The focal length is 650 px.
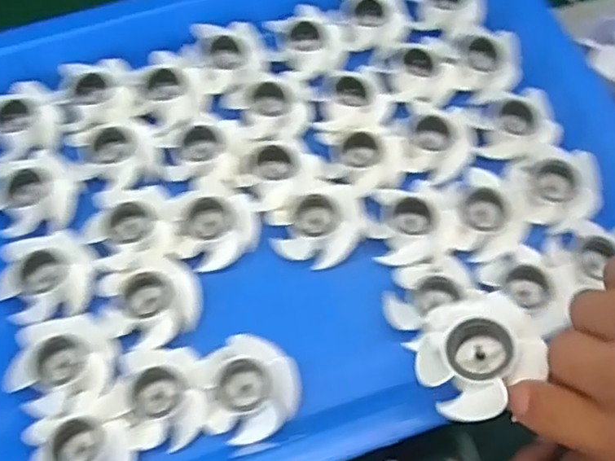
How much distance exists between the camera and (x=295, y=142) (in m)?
0.340

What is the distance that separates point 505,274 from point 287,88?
0.492 feet

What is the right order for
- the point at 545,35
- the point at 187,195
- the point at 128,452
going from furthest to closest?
the point at 545,35, the point at 187,195, the point at 128,452

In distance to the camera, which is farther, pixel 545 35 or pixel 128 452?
pixel 545 35

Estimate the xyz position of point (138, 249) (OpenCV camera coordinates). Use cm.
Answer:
(-8.0, 0.9, 31.1)

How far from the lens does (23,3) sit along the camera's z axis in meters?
1.155

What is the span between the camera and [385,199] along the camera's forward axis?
317 millimetres

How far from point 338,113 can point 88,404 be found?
0.612ft

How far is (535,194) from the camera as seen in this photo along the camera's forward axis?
31.6cm

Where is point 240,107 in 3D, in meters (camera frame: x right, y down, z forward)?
(-0.035, -0.064, 0.340)

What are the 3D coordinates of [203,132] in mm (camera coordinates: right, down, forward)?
(-54, -51, 339)

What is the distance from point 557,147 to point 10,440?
289 mm

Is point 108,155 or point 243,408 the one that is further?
point 108,155

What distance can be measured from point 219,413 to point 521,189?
0.579 feet

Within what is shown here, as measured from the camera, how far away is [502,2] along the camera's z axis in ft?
1.215

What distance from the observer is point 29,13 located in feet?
3.842

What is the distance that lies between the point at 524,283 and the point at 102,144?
220 millimetres

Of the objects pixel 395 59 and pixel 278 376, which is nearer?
pixel 278 376

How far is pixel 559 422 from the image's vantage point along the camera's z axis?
0.196 m

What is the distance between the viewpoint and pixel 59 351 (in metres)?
0.296

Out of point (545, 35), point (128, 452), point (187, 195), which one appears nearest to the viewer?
point (128, 452)

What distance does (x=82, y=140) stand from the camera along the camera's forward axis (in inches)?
13.20

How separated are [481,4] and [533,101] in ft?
0.249
